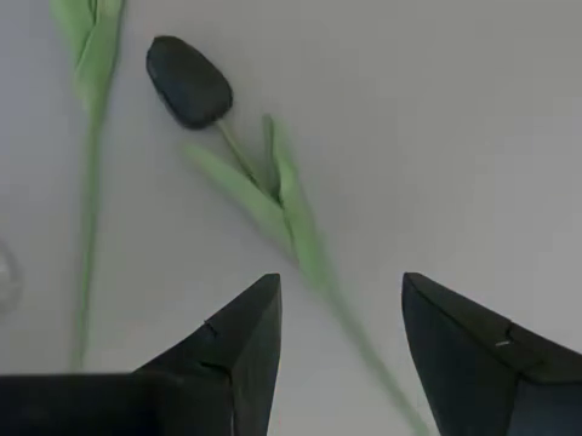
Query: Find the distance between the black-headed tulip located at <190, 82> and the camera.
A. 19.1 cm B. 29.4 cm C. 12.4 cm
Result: A
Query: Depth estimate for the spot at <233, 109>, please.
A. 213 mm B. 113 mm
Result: A
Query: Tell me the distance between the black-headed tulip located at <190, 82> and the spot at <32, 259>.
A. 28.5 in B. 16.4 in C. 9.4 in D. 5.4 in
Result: D
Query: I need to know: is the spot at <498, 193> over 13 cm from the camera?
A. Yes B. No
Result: A
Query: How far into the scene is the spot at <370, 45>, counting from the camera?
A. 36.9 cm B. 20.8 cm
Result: B
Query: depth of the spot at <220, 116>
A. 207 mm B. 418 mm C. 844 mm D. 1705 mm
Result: A
